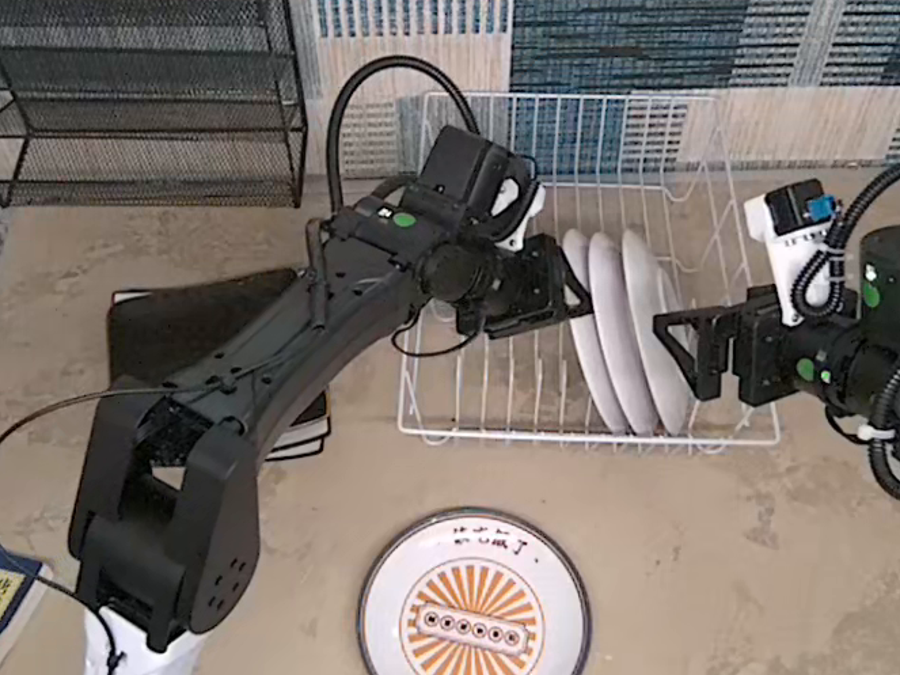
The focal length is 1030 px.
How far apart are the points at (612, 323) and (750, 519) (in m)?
0.241
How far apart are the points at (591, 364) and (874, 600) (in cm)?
32.8
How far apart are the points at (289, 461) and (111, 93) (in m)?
0.473
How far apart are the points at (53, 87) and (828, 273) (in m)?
0.861
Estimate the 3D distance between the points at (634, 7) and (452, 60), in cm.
20.4
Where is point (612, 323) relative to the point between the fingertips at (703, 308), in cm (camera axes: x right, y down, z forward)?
-5.3, 1.6, 10.2
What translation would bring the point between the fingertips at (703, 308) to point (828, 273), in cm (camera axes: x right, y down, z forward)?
5.3, -2.6, -11.3
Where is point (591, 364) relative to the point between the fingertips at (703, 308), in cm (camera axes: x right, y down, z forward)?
-7.3, 5.0, 9.4
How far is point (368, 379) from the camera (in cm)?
105.5
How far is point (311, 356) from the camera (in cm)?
61.0
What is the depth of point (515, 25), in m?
1.108
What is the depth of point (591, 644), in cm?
86.4
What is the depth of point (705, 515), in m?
0.960
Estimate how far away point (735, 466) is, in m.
0.982
